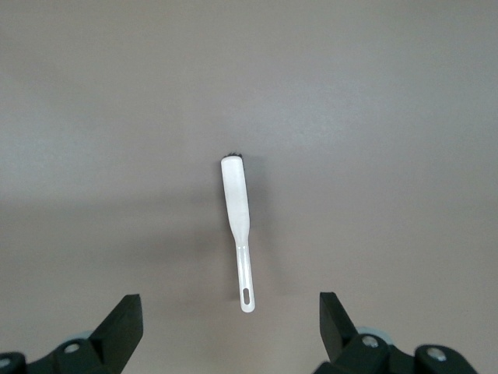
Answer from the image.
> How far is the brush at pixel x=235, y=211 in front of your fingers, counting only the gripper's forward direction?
About 0.372 meters.
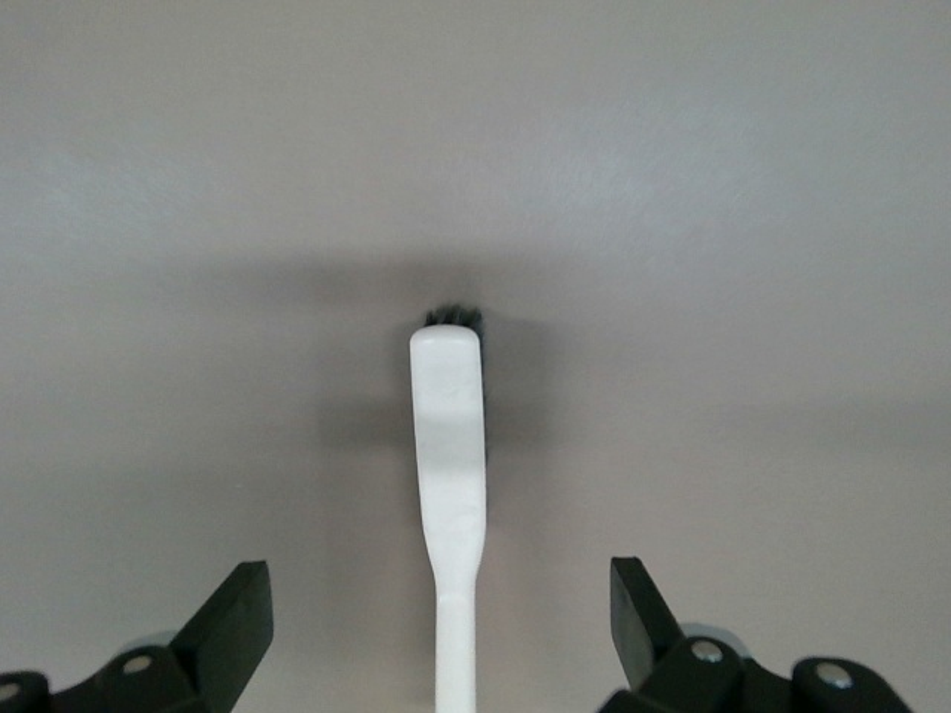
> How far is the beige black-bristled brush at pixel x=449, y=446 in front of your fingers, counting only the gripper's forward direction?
About 0.147 meters.
